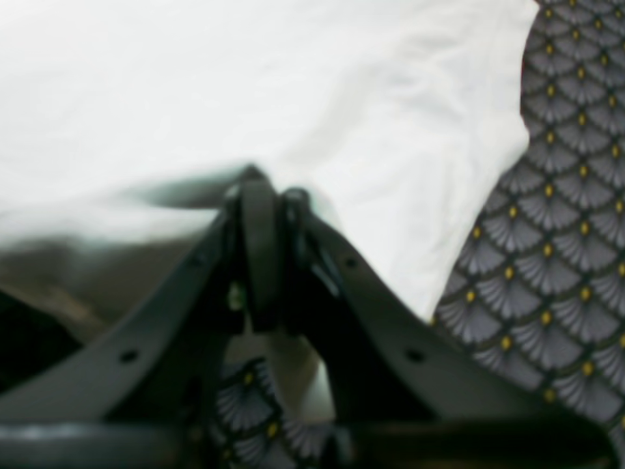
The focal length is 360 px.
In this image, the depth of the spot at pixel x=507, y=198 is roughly 9 inches.
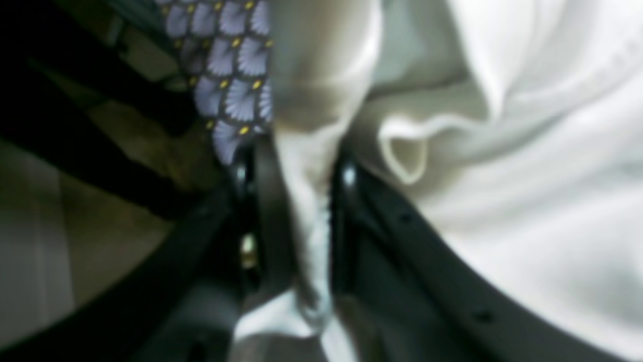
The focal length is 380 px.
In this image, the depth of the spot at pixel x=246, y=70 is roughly 9 inches.
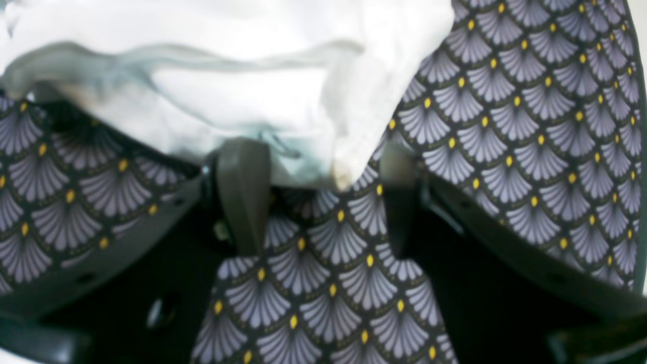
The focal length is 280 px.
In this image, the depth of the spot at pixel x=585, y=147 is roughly 7 inches.
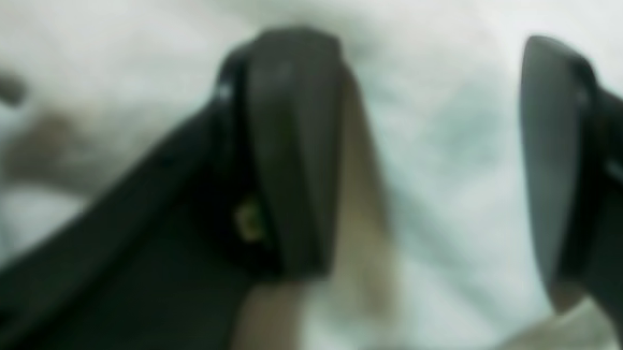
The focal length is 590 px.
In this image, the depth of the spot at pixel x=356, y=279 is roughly 4 inches.
